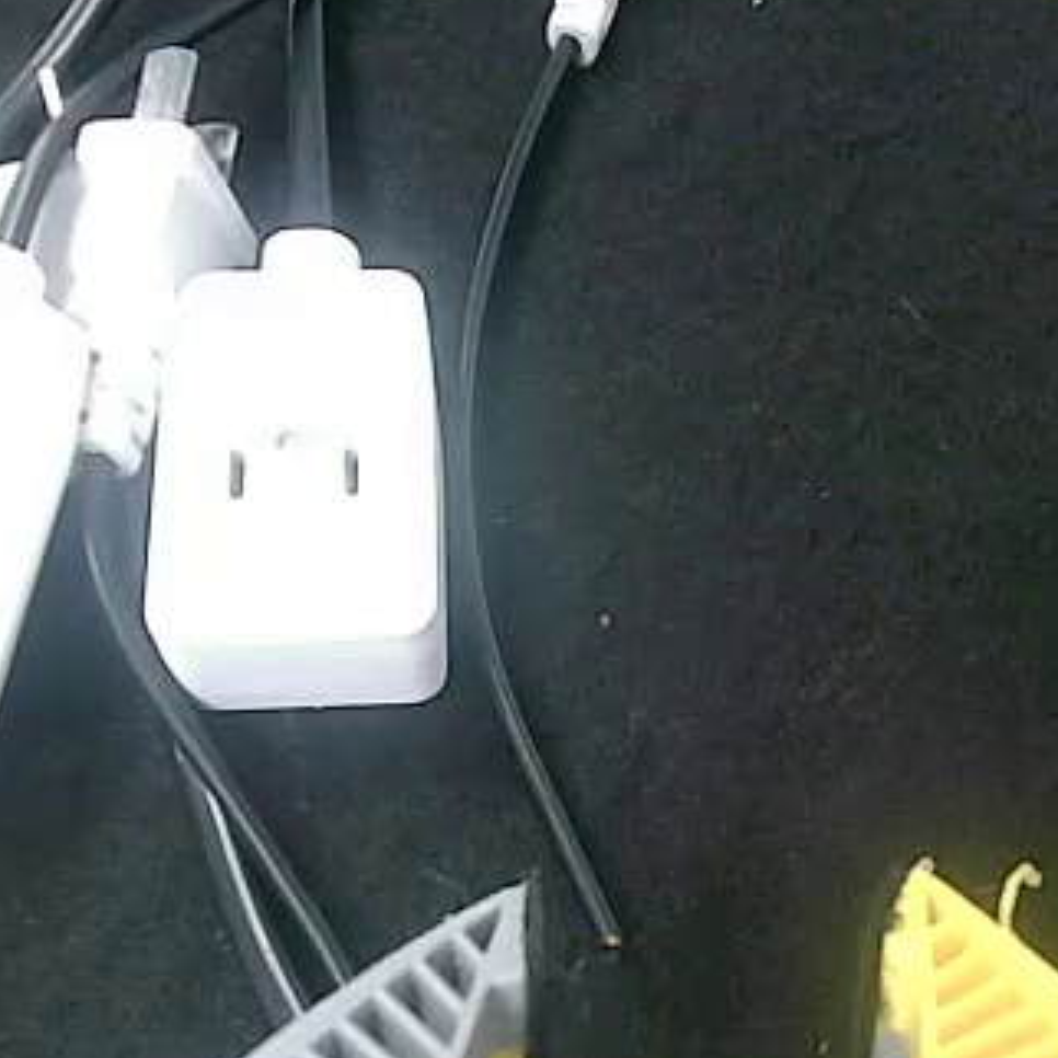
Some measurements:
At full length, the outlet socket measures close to fifty-eight millimetres.
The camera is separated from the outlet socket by one hundred sixty-three millimetres.
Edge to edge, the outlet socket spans thirty-one millimetres.
